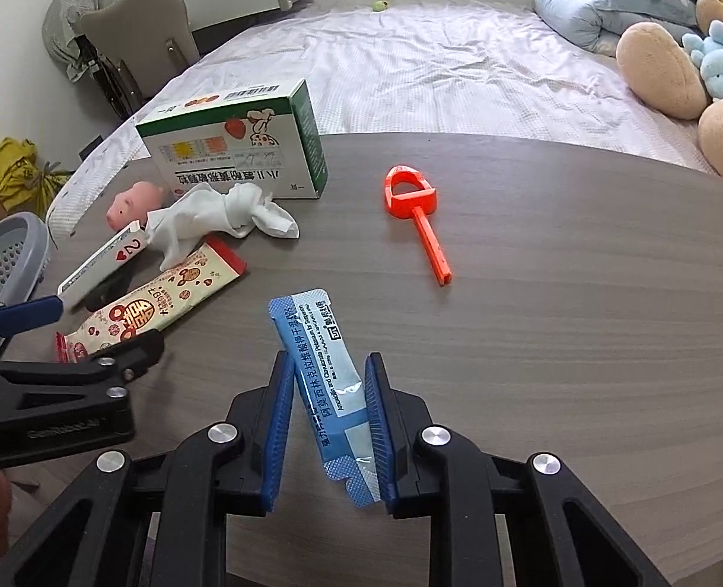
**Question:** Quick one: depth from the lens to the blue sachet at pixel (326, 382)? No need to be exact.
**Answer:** approximately 12 centimeters

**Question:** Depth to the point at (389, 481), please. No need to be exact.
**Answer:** approximately 7 centimeters

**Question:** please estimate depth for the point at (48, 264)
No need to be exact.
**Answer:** approximately 25 centimeters

